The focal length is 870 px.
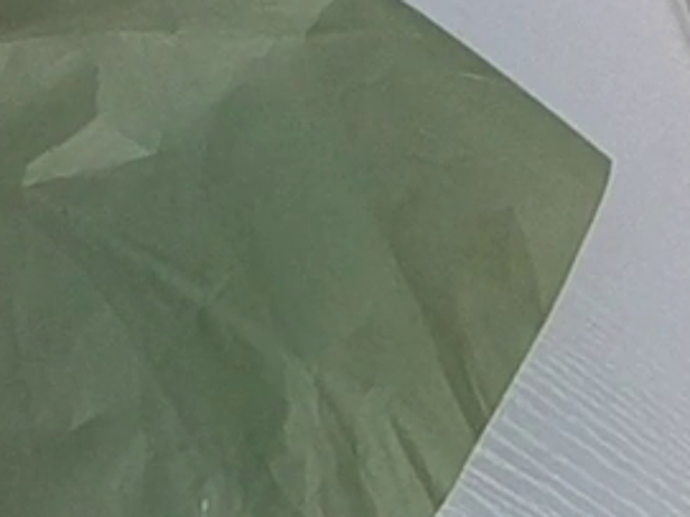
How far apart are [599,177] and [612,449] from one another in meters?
0.08

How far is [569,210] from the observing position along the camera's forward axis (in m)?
0.25

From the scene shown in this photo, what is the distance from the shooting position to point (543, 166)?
253 millimetres

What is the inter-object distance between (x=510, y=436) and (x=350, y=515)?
0.182ft

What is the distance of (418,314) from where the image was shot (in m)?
0.23

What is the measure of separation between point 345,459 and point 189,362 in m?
0.04

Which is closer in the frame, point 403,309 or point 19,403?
point 19,403

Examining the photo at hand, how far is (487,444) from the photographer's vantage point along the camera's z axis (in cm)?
23.5

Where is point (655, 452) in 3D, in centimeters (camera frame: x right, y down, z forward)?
(9.5, 5.8, 24.9)

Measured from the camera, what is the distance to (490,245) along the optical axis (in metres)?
0.24

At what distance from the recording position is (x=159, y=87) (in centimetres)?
22.9

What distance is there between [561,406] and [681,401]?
45mm

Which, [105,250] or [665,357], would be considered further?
[665,357]

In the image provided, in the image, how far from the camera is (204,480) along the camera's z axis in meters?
0.20

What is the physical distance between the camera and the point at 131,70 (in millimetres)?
229

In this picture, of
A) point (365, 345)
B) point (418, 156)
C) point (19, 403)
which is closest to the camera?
point (19, 403)

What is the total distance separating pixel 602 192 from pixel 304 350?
0.10m

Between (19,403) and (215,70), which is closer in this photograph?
(19,403)

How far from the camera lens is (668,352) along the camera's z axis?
0.859ft

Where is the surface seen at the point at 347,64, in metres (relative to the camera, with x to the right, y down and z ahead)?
(0.001, -0.057, 0.251)

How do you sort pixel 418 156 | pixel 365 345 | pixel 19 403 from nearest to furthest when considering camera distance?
pixel 19 403, pixel 365 345, pixel 418 156

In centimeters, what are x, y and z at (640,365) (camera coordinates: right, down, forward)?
(9.2, 3.2, 25.7)

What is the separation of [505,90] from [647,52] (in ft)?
0.26
